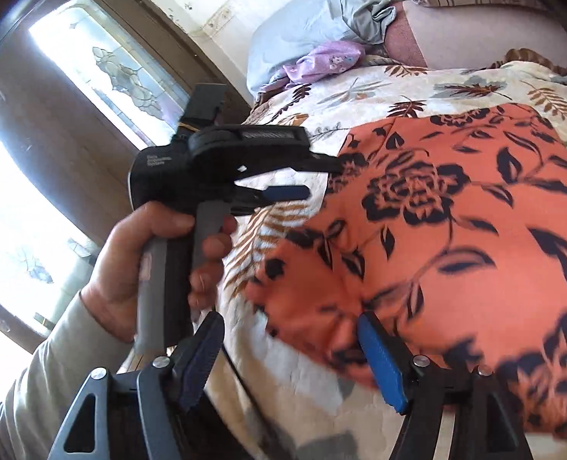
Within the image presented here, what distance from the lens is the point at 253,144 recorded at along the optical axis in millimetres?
140

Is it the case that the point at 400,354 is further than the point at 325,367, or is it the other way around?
the point at 325,367

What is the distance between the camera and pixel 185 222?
0.466 feet

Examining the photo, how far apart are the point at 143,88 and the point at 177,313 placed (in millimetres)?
1118

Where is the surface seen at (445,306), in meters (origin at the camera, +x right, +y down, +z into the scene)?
(0.076, 0.034, 0.087)

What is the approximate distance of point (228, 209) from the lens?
0.17 metres

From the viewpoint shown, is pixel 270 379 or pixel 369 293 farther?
pixel 270 379

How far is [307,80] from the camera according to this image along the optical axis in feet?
1.79

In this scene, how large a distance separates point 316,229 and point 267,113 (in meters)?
0.64

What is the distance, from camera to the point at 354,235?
0.15 metres

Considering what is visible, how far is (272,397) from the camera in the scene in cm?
14.4

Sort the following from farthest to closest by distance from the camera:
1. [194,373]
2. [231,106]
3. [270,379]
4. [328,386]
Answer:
[231,106] → [270,379] → [328,386] → [194,373]

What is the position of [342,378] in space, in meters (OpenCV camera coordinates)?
(0.039, 0.097, 0.129)

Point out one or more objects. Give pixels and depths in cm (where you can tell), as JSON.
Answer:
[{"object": "bright window", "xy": [92, 77]}, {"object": "garment", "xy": [456, 230], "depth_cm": 10.5}]

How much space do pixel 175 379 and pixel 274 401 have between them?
115mm

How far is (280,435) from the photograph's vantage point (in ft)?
0.39

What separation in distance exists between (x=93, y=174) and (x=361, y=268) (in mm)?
1008

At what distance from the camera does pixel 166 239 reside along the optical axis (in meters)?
0.14
